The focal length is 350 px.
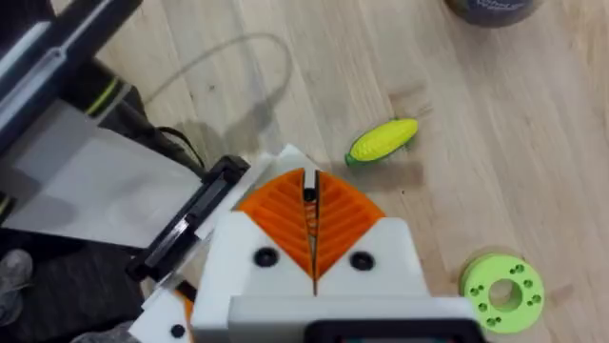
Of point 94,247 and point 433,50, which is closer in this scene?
point 433,50

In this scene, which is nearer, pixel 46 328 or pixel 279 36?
pixel 279 36

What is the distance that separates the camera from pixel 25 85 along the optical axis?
0.383 feet

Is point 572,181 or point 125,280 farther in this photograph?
point 125,280

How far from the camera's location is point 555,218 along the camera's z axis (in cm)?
41.4

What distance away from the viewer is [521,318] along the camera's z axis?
1.285 ft

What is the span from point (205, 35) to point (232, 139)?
132mm

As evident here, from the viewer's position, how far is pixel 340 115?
421 millimetres

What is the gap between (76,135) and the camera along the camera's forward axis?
151mm

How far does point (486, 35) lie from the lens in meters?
0.419

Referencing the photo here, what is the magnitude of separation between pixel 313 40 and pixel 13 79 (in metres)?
0.346

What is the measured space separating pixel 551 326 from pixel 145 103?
1.826ft

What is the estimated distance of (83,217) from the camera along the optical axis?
17.4 centimetres

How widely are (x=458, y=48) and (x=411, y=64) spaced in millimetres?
59

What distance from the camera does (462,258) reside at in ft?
1.362

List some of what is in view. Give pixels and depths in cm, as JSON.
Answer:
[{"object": "vegetable", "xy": [383, 139], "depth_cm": 38.9}]

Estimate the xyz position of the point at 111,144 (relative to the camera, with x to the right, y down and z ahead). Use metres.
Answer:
(-0.095, -0.011, 0.168)

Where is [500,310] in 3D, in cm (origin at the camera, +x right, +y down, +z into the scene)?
(22.0, 16.4, 39.8)
